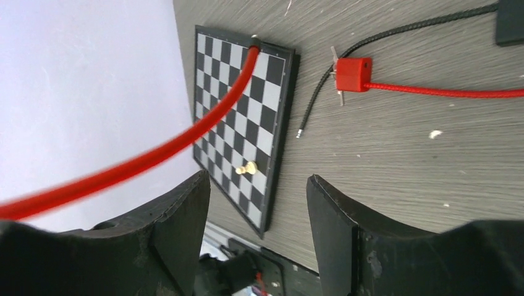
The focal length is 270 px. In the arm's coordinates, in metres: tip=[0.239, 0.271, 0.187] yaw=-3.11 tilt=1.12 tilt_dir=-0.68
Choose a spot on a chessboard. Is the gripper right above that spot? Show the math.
Chessboard: pixel (245, 140)
Spot straight below the gripper: (421, 142)
Error right in the picture ≈ -0.271 m
Error up in the picture ≈ -0.046 m
Picture right, in the arm's axes = (cos(yaw), sin(yaw)) = (cos(-3.11), sin(-3.11)) = (-1.000, -0.032)
Picture up, in the arm's axes = (-sin(yaw), cos(yaw)) = (0.032, -1.000)
Move = error right × picture right + error up × picture up = -0.271 × (-1.000, -0.032) + (-0.046) × (0.032, -1.000) = (0.270, 0.055) m
Goal = tip + move = (0.239, 0.271) + (0.270, 0.055) = (0.509, 0.326) m
Length of the move = √(0.270² + 0.055²) = 0.276 m
Lined up (within 0.02 m)? 0.276 ≥ 0.02, so no
